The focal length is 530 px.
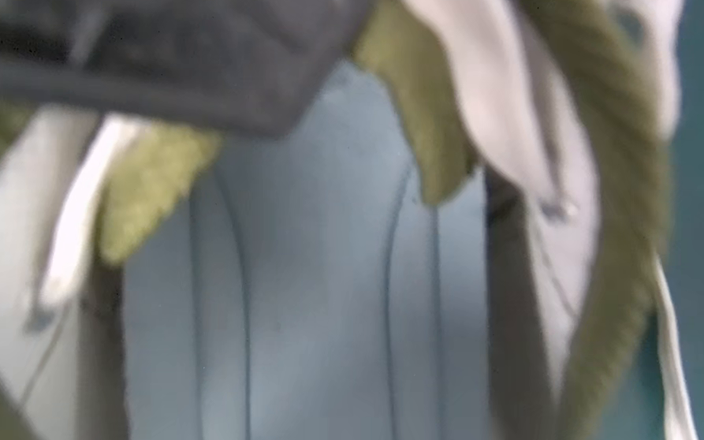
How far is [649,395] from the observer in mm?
176

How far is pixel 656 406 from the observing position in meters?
0.177

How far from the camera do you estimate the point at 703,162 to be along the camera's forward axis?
17.3cm

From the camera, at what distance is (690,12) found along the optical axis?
0.551 ft
